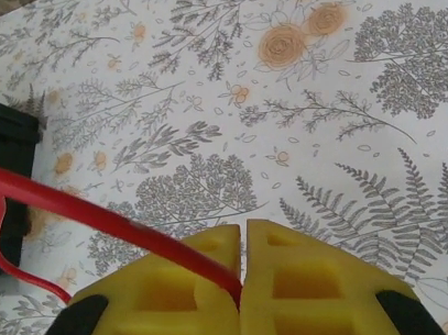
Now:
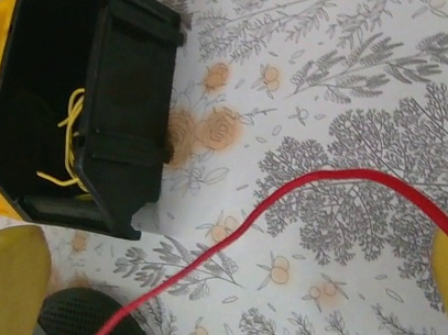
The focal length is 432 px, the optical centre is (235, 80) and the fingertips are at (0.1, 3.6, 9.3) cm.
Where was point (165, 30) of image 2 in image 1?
[23, 132]
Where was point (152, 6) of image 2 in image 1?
[11, 115]
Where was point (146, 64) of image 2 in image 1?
[9, 159]
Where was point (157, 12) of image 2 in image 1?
[16, 119]
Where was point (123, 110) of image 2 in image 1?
out of view
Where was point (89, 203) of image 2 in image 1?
out of view
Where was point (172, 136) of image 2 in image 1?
[30, 214]
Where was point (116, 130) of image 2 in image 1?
out of view
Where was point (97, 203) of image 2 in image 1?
out of view
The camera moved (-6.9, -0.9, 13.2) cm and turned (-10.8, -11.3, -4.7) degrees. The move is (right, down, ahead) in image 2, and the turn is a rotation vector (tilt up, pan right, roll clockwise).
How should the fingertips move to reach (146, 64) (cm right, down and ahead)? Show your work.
Match in image 1: (9, 159)
Lens distortion: too large to triangulate
Depth by eye: about 30.6 cm
Right of the camera = (x - centre x) * depth / focal length = (146 - 235) * 30.6 / 432 = -6.3 cm
Down from the camera = (y - centre y) * depth / focal length = (64 - 80) * 30.6 / 432 = -1.1 cm
Offset = (right, down, depth) - fingertips = (-6.3, -1.1, 30.6) - (0.1, 3.6, 9.3) = (-6.4, -4.7, 21.3) cm
Would closing now pinch that exact spot? no
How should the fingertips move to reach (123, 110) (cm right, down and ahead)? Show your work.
Match in image 1: out of view, so can't triangulate
Depth by eye: about 28.0 cm
Right of the camera = (x - centre x) * depth / focal length = (123 - 235) * 28.0 / 432 = -7.3 cm
Down from the camera = (y - centre y) * depth / focal length = (110 - 80) * 28.0 / 432 = 1.9 cm
Offset = (right, down, depth) - fingertips = (-7.3, 1.9, 28.0) - (0.1, 3.6, 9.3) = (-7.4, -1.7, 18.7) cm
Would closing now pinch that exact spot? no
